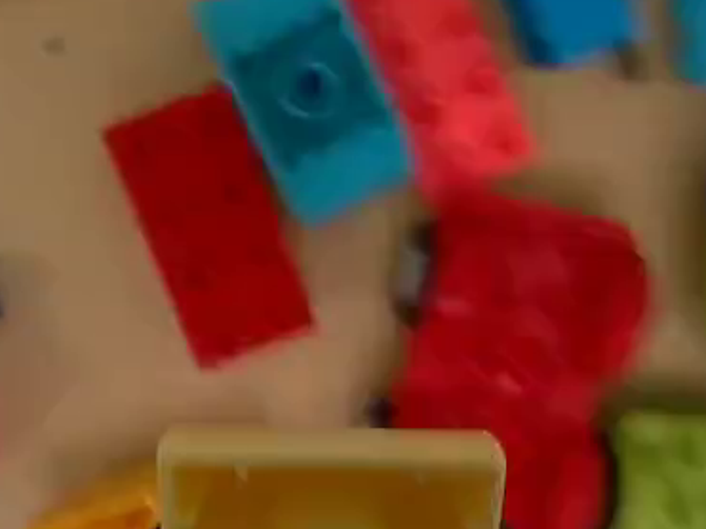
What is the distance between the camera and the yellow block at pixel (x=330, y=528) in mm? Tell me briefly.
It's about 70 mm away.
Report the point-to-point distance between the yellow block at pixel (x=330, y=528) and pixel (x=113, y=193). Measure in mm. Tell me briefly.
roughly 147 mm
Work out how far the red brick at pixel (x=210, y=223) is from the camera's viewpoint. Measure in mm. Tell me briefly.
Depth: 182 mm.
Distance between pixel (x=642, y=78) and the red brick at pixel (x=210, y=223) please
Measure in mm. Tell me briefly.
The distance is about 126 mm.
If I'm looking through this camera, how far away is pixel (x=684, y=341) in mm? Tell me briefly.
223 mm.
